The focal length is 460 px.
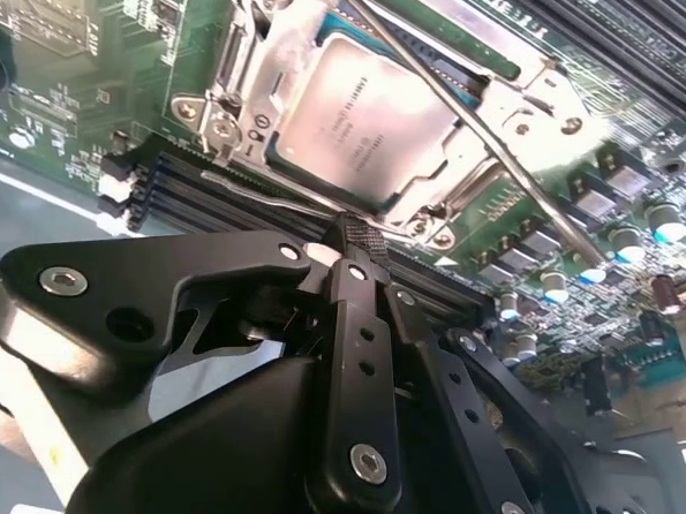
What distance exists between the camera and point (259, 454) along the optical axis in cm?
6.4

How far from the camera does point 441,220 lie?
0.483 feet

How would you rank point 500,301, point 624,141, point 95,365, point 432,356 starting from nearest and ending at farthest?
point 95,365
point 432,356
point 624,141
point 500,301

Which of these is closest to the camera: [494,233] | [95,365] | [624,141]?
[95,365]

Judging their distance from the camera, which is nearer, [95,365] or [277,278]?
[95,365]

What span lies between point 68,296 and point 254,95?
0.08 m

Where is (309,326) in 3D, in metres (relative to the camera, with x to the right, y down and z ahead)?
(-0.008, 0.017, 0.109)

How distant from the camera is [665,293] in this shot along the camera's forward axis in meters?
0.15

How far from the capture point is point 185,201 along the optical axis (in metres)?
0.17

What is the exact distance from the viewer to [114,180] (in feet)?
0.47

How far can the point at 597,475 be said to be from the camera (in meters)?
0.09

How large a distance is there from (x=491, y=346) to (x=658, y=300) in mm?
58

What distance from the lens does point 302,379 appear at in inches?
3.19

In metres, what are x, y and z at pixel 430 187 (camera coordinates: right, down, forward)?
(0.026, -0.021, 0.136)

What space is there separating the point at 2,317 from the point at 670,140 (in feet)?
0.49

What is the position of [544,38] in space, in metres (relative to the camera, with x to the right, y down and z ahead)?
(0.046, -0.050, 0.104)

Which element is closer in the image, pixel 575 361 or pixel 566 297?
pixel 566 297

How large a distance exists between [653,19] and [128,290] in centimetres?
11.9

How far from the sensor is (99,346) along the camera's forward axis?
0.207 ft

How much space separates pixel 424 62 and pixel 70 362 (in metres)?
0.10

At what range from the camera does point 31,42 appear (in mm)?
130

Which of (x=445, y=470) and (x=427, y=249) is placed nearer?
(x=445, y=470)

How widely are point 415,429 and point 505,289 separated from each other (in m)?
0.11
